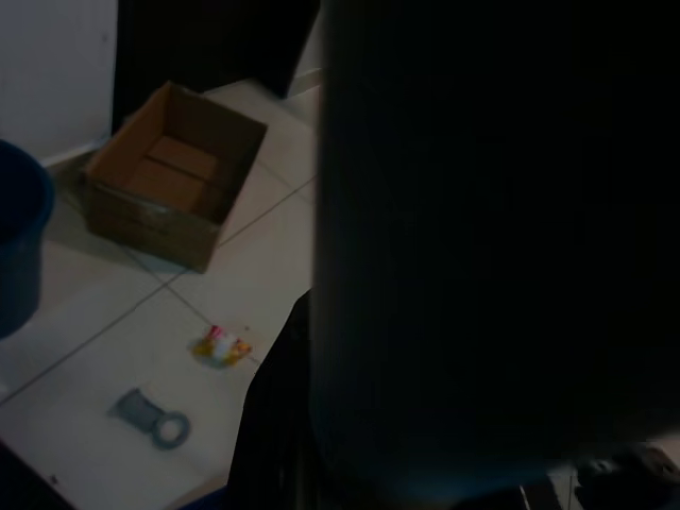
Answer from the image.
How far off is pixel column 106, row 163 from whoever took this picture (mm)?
929

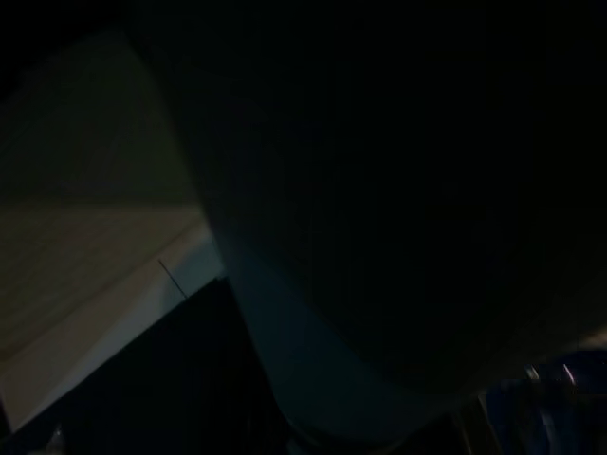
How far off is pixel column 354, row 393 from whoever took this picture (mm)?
75

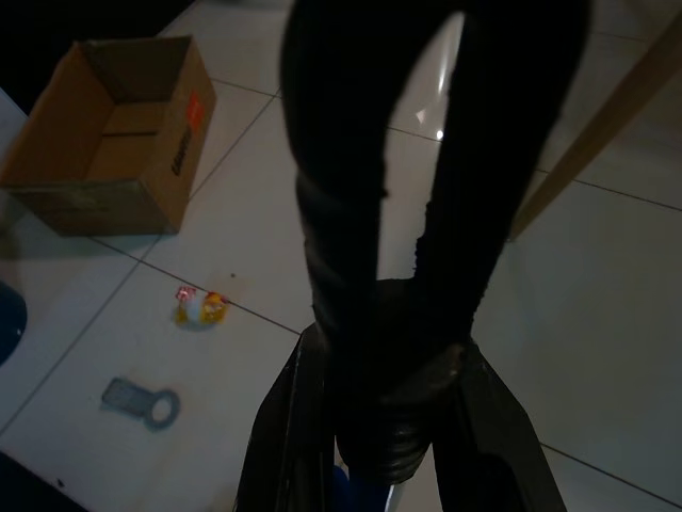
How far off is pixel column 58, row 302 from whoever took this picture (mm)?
894

